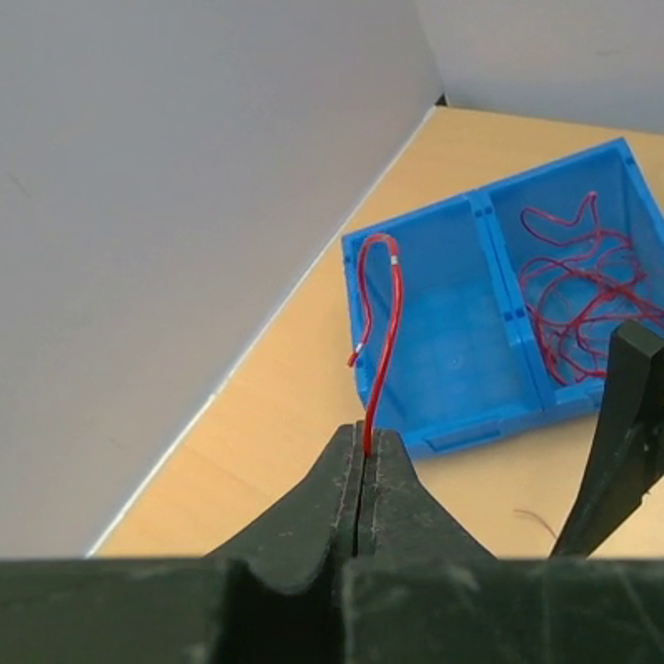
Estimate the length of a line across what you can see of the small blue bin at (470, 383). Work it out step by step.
Physical size ≈ 24.8 cm
Edges: (481, 188), (559, 420)
Size in pixels = sqrt((559 - 481)^2 + (420 - 188)^2) = 245 px
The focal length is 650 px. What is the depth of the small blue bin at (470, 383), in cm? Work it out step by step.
Distance = focal length * physical size / size in pixels = 650 * 24.8 / 245 = 65.8 cm
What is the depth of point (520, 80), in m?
0.864
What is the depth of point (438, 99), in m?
0.957
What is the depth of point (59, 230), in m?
0.579
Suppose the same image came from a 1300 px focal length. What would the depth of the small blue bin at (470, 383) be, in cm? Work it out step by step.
Distance = focal length * physical size / size in pixels = 1300 * 24.8 / 245 = 131.6 cm
